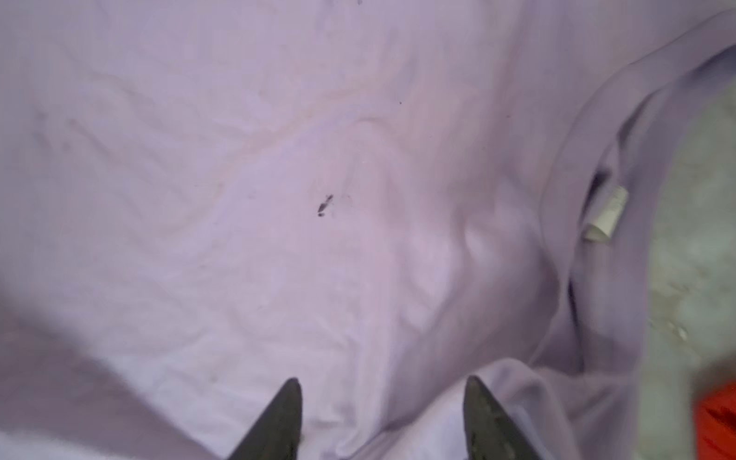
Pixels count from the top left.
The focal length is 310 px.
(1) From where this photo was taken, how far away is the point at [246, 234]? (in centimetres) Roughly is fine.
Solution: 24 cm.
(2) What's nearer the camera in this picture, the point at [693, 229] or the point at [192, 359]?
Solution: The point at [693, 229].
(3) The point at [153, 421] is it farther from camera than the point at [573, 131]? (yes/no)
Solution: Yes.
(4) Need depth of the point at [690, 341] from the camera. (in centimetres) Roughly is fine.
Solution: 15 cm.
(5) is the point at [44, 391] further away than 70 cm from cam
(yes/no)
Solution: No.
